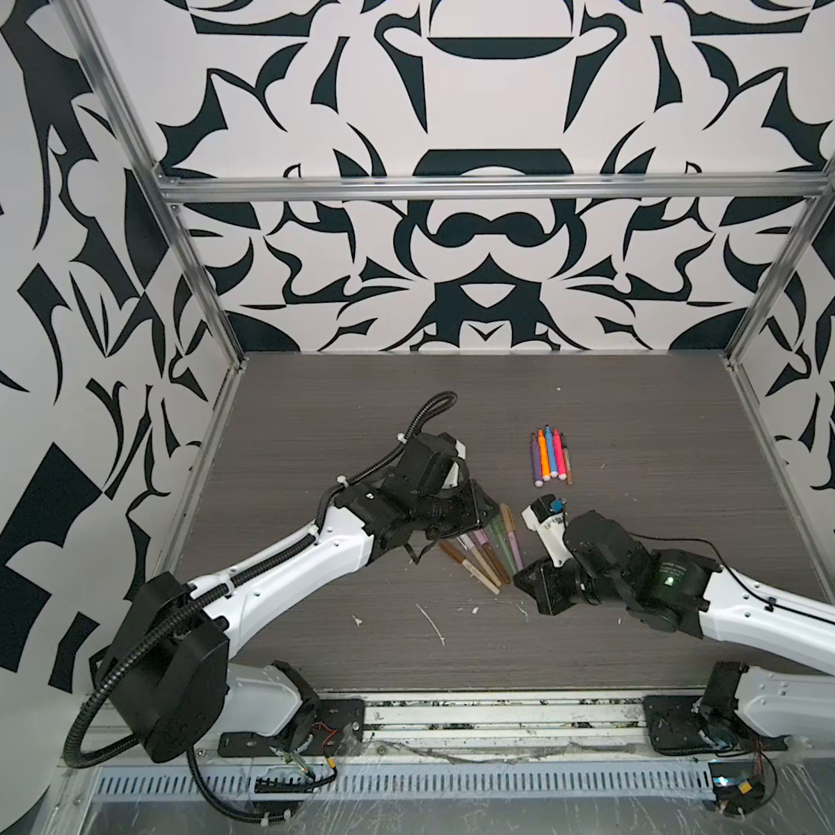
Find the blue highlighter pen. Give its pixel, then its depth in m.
(553, 470), 1.019 m
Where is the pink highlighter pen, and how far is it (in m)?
(561, 473), 1.018 m
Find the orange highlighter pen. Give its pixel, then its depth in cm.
(544, 463), 102.9 cm
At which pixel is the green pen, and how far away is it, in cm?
(572, 444), 107.2 cm
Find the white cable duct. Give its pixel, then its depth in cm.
(607, 781), 71.3 cm
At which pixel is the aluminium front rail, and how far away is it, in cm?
(394, 726), 76.4 cm
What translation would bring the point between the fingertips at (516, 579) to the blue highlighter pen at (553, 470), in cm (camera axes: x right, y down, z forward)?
9.6, -13.2, 24.5
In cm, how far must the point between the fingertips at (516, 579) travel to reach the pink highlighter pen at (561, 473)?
29.5
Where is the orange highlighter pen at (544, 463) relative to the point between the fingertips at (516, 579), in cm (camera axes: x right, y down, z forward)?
8.0, -14.4, 25.5
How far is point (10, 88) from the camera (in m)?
0.675
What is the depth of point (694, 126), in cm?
89.0
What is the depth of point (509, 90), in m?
0.839
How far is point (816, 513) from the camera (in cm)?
101.4
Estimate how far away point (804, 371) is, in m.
1.036
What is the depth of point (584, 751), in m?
0.737
